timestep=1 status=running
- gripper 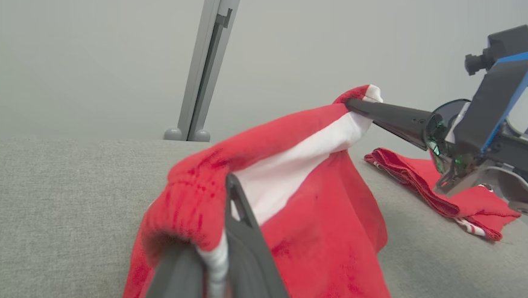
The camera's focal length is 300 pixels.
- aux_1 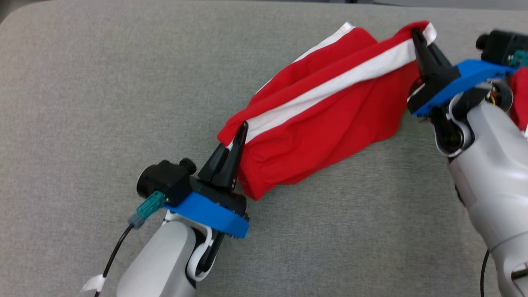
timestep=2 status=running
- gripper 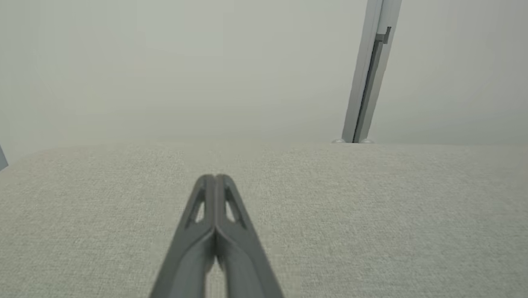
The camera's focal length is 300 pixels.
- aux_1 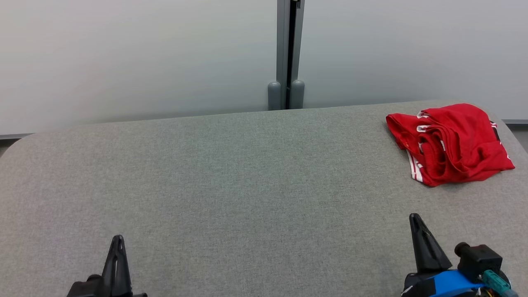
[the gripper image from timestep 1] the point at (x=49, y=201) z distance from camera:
20.2 cm
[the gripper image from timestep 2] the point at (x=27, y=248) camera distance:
23.5 cm
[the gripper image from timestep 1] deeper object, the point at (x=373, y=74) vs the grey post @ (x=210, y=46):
The point at (x=373, y=74)
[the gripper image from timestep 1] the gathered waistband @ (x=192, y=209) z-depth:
7.3 cm
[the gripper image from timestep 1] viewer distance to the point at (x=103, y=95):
55.2 cm
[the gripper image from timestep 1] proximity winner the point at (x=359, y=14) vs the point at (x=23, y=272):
The point at (x=23, y=272)
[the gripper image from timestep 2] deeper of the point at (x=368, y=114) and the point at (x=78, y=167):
The point at (x=368, y=114)
